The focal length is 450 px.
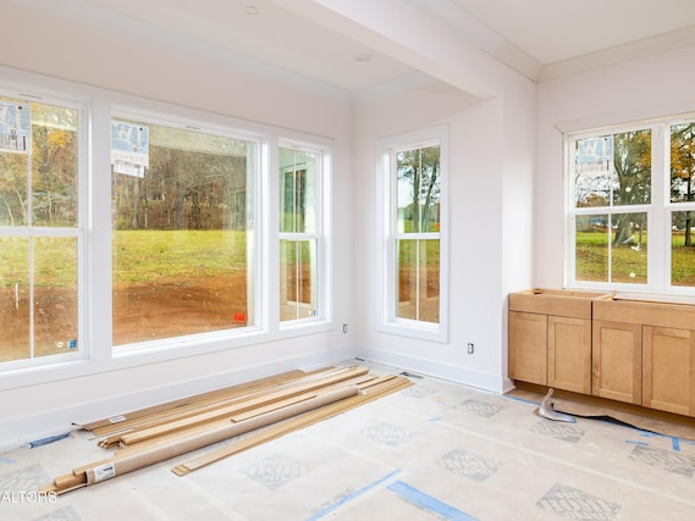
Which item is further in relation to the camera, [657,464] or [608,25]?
[608,25]

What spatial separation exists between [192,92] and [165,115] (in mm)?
313

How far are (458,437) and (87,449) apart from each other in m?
2.39

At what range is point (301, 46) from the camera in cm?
377

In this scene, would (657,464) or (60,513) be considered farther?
(657,464)

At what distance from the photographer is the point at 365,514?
219 cm

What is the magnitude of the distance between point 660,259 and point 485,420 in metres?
2.05

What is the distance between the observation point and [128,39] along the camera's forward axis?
330 centimetres

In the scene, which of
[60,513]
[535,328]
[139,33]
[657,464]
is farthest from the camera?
[535,328]

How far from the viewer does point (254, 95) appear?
412cm

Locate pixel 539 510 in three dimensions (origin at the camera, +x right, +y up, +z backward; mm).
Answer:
(939, -1228, -2245)

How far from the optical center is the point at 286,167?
461 cm

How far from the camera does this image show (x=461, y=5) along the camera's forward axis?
10.4 feet

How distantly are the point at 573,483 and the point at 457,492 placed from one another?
2.15 feet

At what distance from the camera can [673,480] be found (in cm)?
254

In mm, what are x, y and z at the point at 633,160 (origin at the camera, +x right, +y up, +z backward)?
(2474, 868, -3987)

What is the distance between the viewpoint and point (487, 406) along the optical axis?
11.9 feet

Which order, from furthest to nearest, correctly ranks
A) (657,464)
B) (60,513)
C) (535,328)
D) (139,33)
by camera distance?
(535,328) > (139,33) > (657,464) > (60,513)

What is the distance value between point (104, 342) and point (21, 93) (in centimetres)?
177

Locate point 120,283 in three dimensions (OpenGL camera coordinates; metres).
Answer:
(-1.77, -0.18, -3.49)

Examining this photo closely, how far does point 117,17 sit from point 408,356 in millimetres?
3818

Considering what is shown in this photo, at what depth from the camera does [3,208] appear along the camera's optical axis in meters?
2.94

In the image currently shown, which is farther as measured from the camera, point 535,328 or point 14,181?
point 535,328
